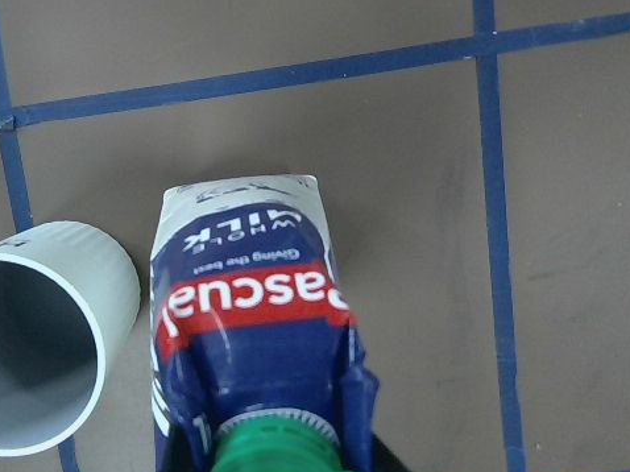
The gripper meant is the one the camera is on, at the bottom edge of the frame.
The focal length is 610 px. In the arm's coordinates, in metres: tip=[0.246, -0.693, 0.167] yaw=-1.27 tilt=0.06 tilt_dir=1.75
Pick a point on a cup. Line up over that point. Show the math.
Cup: pixel (9, 335)
Spot straight below the gripper: (270, 451)
Gap right in the picture ≈ -0.134 m
Gap up in the picture ≈ -0.010 m (measured parallel to the ground, though from here the point appears above the landing spot)
Picture right, in the arm's axes = (cos(yaw), sin(yaw)) = (cos(-1.27), sin(-1.27)) = (0.296, -0.955)
Picture up, in the arm's axes = (-sin(yaw), cos(yaw)) = (0.955, 0.296)
Move = gap right * picture right + gap up * picture up = -0.134 * (0.296, -0.955) + (-0.010) * (0.955, 0.296) = (-0.049, 0.125) m
New position = tip + move = (0.246, -0.693) + (-0.049, 0.125) = (0.197, -0.568) m
Length of the move = sqrt((-0.049)^2 + 0.125^2) = 0.134 m
Lined up to begin with (within 0.02 m)? 0.134 >= 0.02, so no
